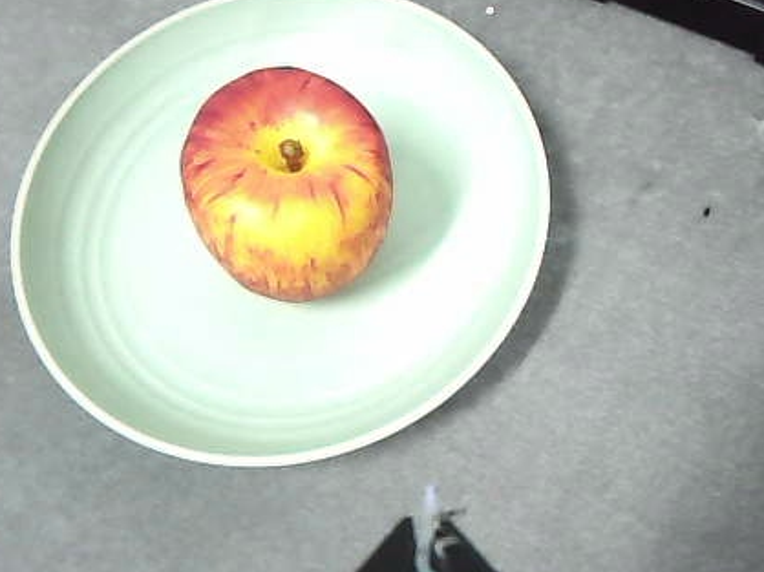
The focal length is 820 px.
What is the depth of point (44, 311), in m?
0.295
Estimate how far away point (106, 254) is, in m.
0.318
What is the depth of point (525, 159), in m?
0.307
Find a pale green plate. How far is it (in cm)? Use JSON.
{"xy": [203, 370], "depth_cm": 30.3}
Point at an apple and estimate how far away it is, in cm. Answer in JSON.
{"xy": [286, 156], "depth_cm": 26.0}
